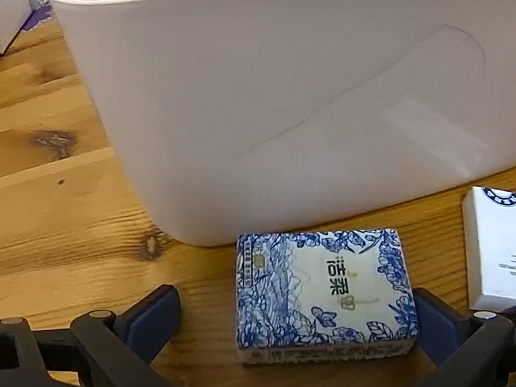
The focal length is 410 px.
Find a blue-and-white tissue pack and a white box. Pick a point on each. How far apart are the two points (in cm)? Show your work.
Blue-and-white tissue pack: at (326, 294), depth ≈ 13.3 cm
White box: at (502, 250), depth ≈ 15.7 cm
Difference in the image plane ≈ 7.9 cm
Depth difference = 15.7 − 13.3 = 2.4 cm
Straight-line distance = √(difference in the image plane² + depth difference²) = √(7.9² + 2.4²) = 8.3 cm
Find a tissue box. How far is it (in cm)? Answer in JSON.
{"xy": [1, 0], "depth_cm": 28.4}
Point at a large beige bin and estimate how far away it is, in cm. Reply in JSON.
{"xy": [338, 72], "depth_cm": 10.5}
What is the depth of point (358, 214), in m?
0.176
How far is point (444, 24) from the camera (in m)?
0.101
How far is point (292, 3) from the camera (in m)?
0.084
